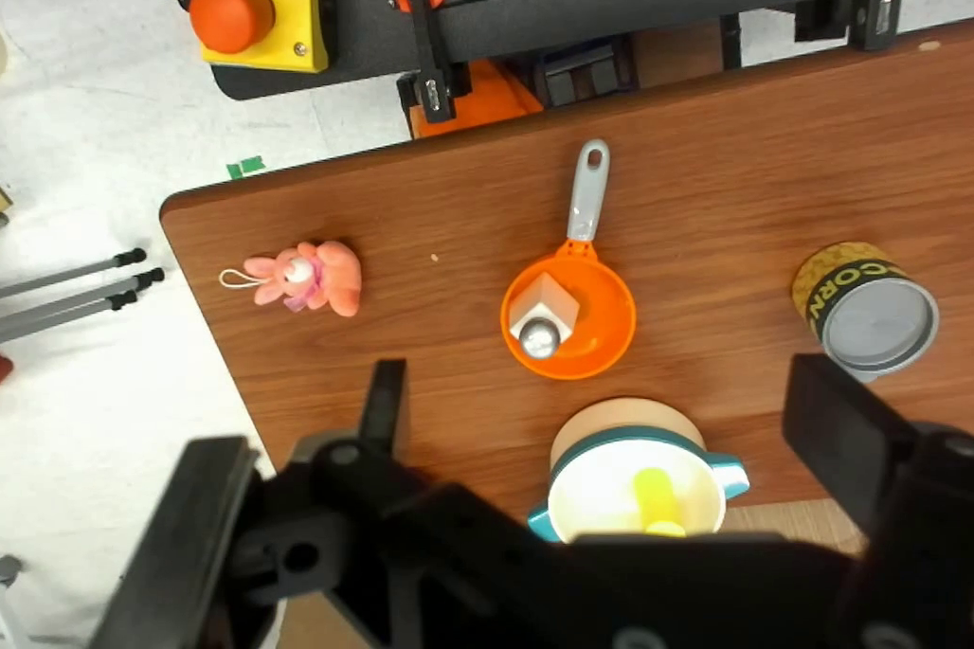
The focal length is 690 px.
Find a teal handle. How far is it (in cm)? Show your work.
Position in the image: (726, 465)
Endpoints: (719, 453), (741, 494)
Size in pixels = √((741 - 719)² + (494 - 453)²) = 47 px
Actual size ≈ 3.5 cm
Distance from the camera = focal length · actual size / size in pixels = 690 · 3.5 / 47 = 51.4 cm
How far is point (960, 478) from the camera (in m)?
0.11
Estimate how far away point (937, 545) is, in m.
0.09
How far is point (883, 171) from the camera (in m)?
0.43
